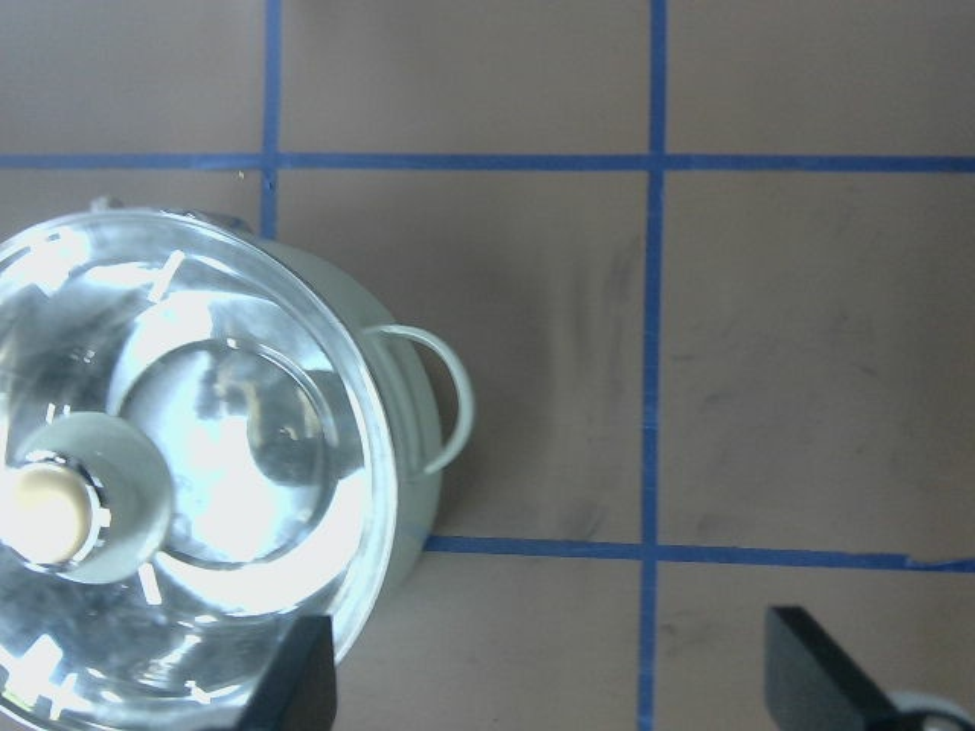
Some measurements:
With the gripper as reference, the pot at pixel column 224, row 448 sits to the left.
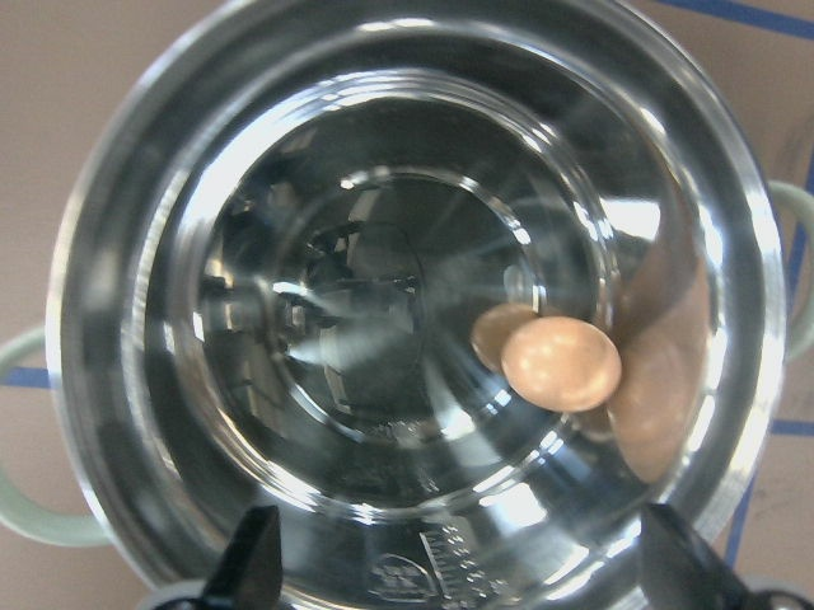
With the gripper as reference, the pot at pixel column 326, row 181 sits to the left.
